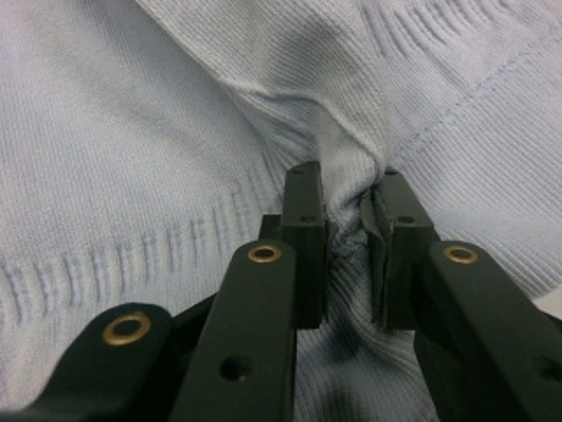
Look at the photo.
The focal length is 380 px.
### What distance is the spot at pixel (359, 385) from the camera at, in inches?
Somewhere near 3.8 inches.

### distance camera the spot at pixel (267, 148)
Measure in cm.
I'd estimate 12.9 centimeters.

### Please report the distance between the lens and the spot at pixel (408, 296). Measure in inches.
Roughly 3.2 inches from the viewpoint.

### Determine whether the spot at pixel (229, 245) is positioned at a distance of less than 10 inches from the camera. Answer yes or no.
yes

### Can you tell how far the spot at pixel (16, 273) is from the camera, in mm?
I'd estimate 127 millimeters.

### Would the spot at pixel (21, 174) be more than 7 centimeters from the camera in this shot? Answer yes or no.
yes

